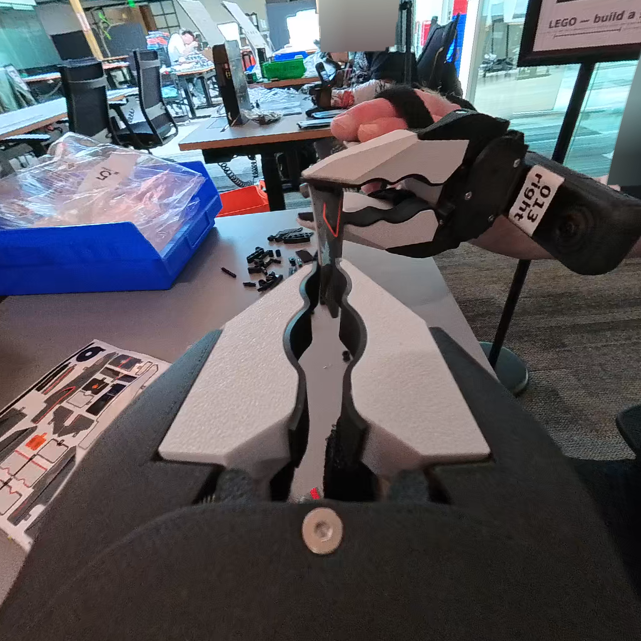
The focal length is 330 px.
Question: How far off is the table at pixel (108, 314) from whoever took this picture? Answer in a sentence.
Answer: The table at pixel (108, 314) sits 41.0 centimetres from the camera.

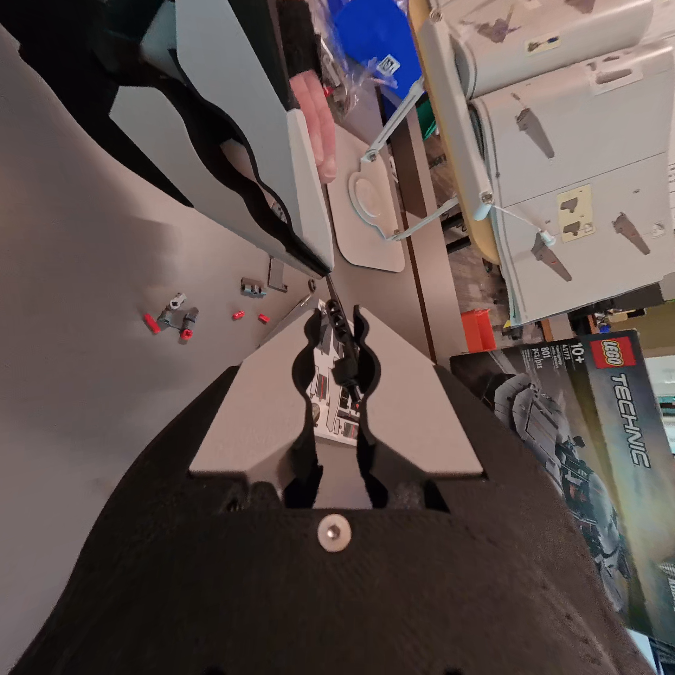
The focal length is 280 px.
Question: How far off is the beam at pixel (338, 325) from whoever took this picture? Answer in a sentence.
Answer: The beam at pixel (338, 325) sits 13.7 centimetres from the camera.

